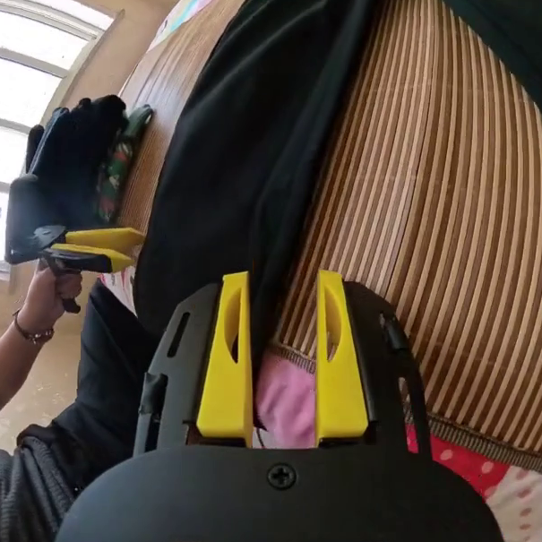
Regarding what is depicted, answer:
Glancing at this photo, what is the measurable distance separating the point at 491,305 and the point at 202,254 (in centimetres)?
30.4

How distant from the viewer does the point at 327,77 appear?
232mm

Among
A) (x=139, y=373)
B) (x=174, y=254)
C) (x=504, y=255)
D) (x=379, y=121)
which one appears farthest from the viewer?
(x=139, y=373)

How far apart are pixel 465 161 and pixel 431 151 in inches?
1.26

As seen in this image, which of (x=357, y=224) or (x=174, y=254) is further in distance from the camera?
(x=174, y=254)

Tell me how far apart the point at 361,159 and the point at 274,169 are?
9.4 cm

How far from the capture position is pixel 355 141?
229 millimetres

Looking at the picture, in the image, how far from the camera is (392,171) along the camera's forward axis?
0.203 meters

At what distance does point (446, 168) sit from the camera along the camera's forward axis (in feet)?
0.568

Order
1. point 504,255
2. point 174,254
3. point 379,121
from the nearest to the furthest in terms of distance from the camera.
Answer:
point 504,255, point 379,121, point 174,254

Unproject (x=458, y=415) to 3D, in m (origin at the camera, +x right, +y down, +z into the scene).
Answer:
(0.143, 0.109, 0.139)

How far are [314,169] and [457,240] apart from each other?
0.148 m

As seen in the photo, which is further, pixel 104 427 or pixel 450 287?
pixel 104 427

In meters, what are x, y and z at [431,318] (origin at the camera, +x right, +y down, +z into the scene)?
(0.122, 0.035, 0.165)

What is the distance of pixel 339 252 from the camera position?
224 mm

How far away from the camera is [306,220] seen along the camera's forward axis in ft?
0.817

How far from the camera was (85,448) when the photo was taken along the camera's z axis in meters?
0.377

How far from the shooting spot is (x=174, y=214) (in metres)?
0.351

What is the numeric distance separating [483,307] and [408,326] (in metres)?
0.061

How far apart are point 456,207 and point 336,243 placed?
111mm

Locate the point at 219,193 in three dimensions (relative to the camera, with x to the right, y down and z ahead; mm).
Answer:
(-65, -98, 308)

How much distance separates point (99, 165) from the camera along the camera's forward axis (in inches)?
20.53

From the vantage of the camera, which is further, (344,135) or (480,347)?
(344,135)
